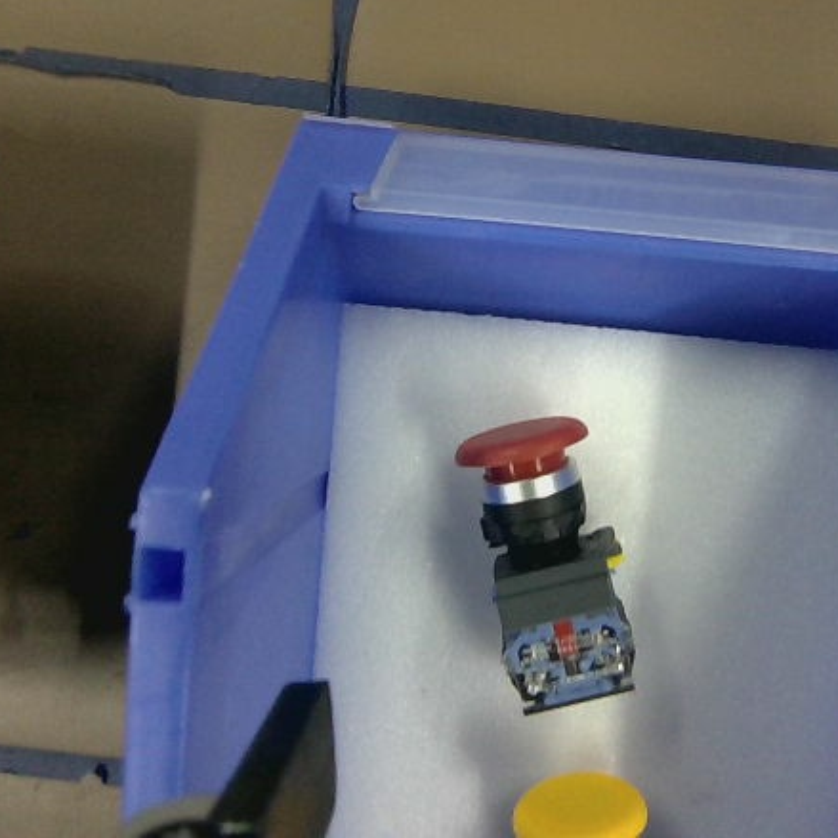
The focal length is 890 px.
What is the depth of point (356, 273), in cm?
25.6
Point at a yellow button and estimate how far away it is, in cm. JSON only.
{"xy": [586, 804], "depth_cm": 25.8}
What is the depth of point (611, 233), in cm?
23.7
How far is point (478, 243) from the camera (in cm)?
23.9
